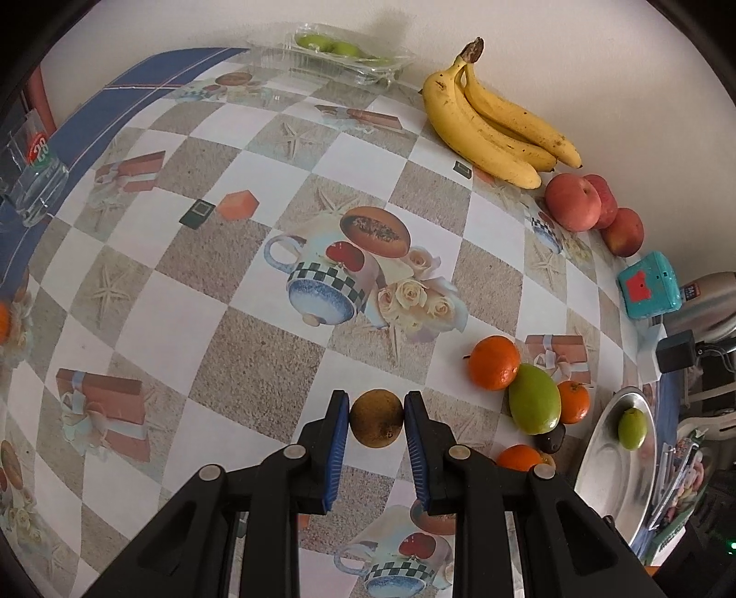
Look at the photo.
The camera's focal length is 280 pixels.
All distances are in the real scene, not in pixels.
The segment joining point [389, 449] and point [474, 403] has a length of 6.7 centimeters.
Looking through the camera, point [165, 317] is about 14.2 centimeters away.
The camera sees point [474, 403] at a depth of 18.0 centimeters.
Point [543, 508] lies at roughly 5.3 centimeters from the camera.
